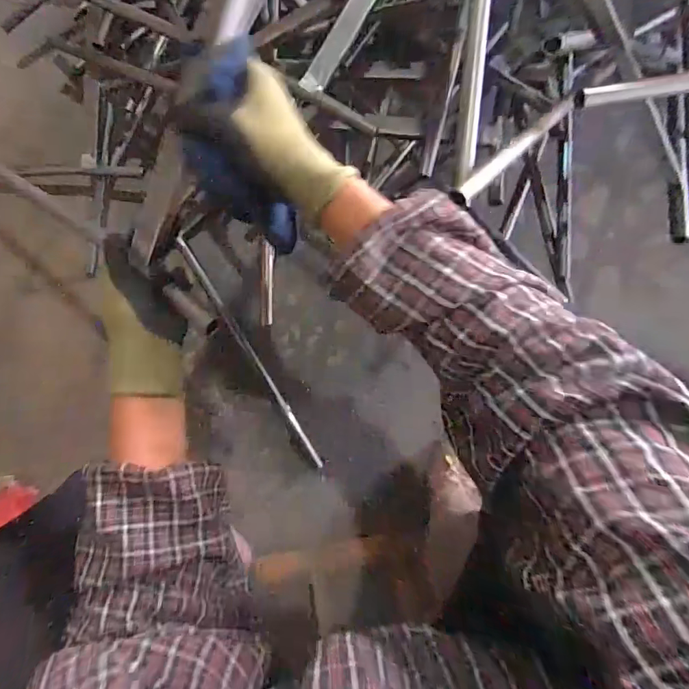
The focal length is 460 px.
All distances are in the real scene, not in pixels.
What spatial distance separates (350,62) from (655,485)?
2.021ft

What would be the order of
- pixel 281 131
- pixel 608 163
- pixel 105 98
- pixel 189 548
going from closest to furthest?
pixel 281 131 < pixel 189 548 < pixel 105 98 < pixel 608 163

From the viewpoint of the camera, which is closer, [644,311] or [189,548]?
[189,548]

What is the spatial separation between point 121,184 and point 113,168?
0.105 ft

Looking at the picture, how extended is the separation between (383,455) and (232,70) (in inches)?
27.20

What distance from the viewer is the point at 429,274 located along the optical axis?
322 millimetres

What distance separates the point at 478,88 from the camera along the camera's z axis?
1.465 ft

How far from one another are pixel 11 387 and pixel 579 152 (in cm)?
145.2

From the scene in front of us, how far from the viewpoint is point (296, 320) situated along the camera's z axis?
837 mm

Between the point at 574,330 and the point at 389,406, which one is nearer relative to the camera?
the point at 574,330

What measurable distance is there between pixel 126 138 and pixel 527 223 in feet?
2.418

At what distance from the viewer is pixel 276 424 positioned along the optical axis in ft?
2.727

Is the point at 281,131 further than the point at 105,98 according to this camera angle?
No

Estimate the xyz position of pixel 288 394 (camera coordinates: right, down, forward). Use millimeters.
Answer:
(-108, 84, 838)

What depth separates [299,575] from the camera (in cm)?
79.9

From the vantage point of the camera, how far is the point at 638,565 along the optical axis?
227 mm

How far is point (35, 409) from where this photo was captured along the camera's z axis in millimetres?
1230

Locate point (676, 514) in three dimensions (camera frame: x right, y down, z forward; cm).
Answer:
(13.6, 6.8, 23.6)

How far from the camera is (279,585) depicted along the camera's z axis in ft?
2.601

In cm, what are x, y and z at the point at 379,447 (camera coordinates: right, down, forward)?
(5.0, 17.2, 86.6)

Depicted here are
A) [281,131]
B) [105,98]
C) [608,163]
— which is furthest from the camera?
[608,163]

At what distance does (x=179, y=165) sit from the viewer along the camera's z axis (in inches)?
30.82

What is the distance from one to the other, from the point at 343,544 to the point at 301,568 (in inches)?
3.10
